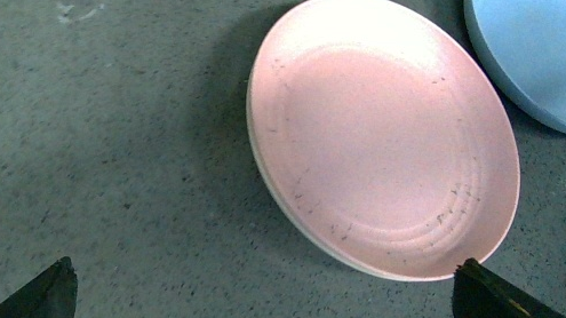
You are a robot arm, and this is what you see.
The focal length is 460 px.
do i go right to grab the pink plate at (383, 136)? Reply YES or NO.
YES.
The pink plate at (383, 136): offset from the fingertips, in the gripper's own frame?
Right by 113 millimeters, down by 73 millimeters, forward by 235 millimeters.
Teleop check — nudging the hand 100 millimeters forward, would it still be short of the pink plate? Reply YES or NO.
YES.
